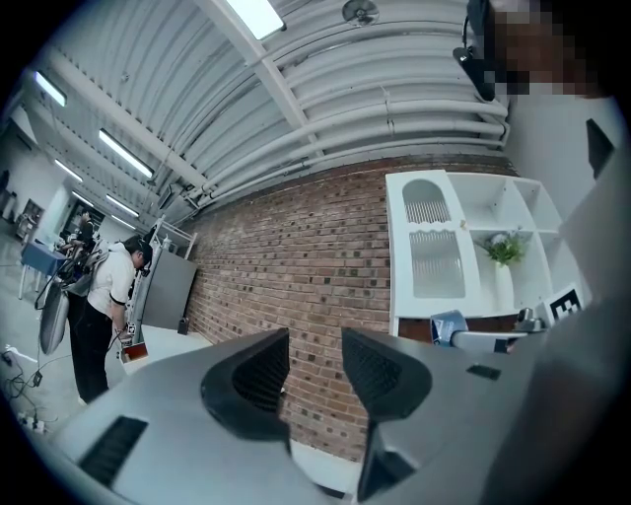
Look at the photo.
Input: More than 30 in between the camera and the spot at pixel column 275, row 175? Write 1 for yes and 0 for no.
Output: 1
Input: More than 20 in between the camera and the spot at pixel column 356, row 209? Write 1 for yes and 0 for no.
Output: 1
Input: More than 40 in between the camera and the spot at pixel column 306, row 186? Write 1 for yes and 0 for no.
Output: 1
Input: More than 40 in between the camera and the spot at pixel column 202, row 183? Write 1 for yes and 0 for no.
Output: 1
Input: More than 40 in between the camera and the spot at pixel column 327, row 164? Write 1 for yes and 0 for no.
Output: 1
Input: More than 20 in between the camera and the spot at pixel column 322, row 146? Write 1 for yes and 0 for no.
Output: 1
